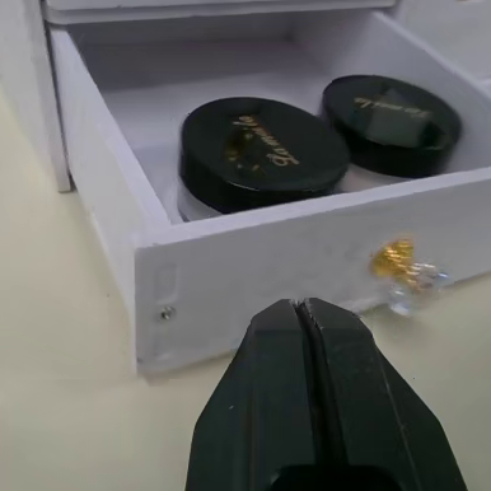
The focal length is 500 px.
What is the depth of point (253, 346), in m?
0.075
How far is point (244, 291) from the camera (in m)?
0.132
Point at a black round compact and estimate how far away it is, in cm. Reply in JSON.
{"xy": [255, 153], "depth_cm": 15.2}
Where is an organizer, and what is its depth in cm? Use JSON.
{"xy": [213, 261], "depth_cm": 12.1}
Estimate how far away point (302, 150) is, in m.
0.156
